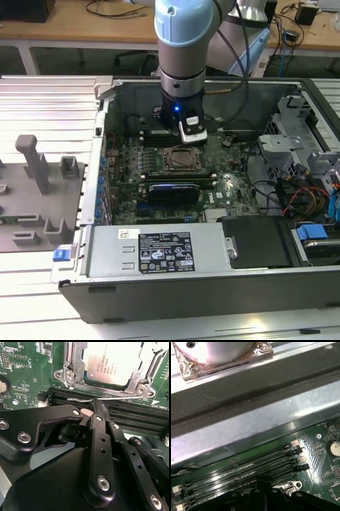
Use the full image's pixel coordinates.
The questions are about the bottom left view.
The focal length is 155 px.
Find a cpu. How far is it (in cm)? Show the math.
Pixel: (116, 358)
Edge pixels: (83, 352), (140, 362)
Span in the image = √((140 - 83)² + (362 - 352)²) = 58 px
Physical span ≈ 4.9 cm
Distance from the camera = focal length · physical span / span in the image = 155 · 4.9 / 58 = 13.1 cm
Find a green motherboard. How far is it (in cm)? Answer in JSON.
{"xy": [17, 362], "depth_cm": 15.3}
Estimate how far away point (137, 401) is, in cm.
16.5
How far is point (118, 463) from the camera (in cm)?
9.1
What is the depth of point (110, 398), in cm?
16.4
